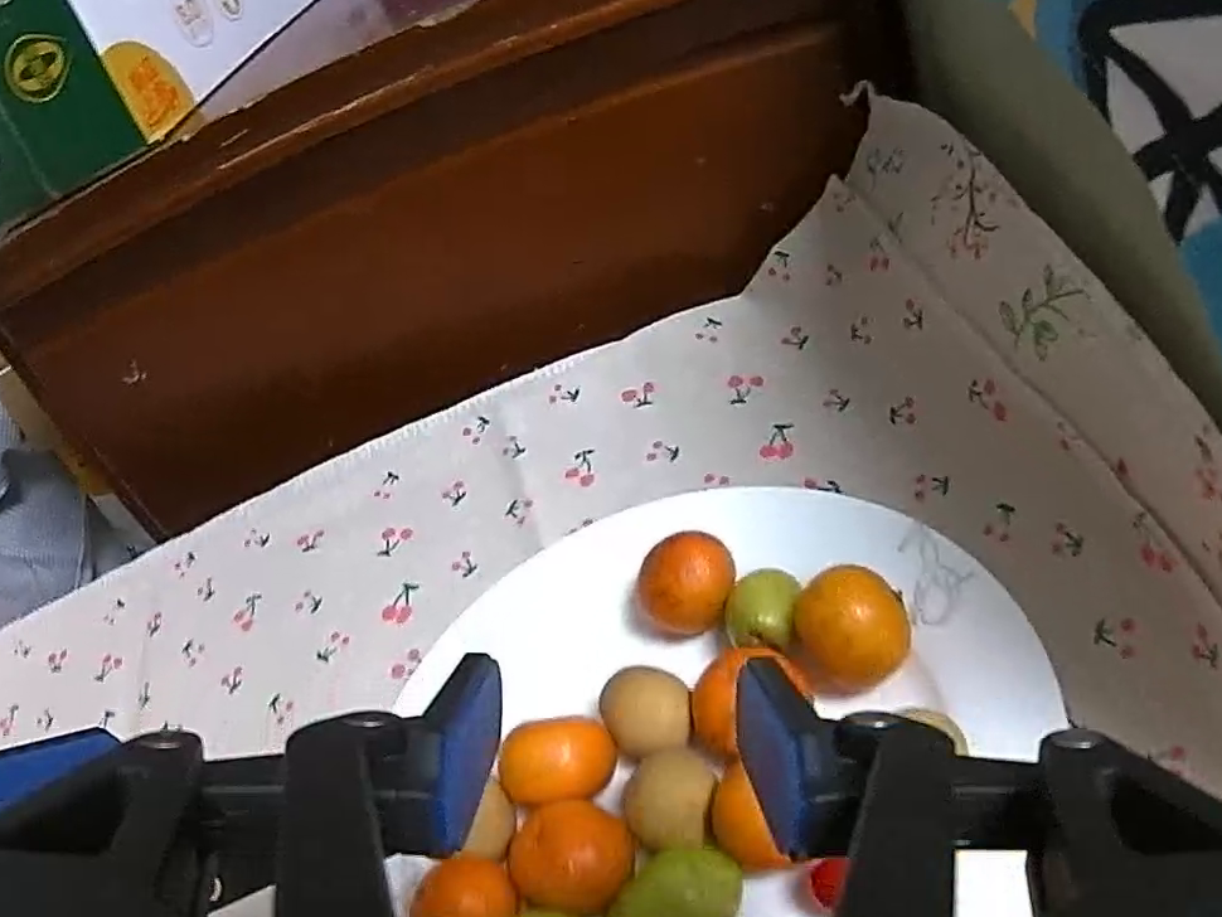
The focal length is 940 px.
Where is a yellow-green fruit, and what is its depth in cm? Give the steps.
Position in the image: (669, 795)
Endpoints: (622, 799), (711, 799)
Apparent size = 711 - 622 = 89 px
Physical size ≈ 2.2 cm
Depth = focal length × physical size / apparent size = 940 × 2.2 / 89 = 23.2 cm
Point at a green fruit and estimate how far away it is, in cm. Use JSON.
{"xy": [689, 891], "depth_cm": 20.5}
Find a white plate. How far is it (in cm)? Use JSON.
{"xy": [557, 624], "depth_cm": 30.4}
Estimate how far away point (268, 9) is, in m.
0.446
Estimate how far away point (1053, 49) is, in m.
0.209
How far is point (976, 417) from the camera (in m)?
0.289
